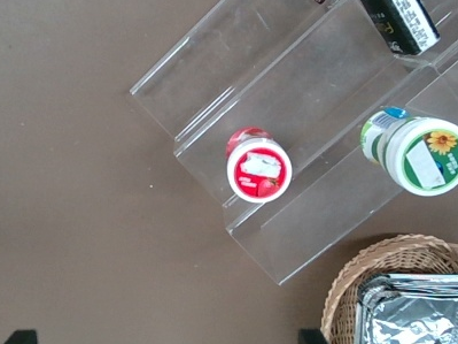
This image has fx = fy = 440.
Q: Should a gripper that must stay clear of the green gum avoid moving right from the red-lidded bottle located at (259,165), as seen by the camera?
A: Yes
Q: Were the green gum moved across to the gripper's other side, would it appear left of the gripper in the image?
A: Yes
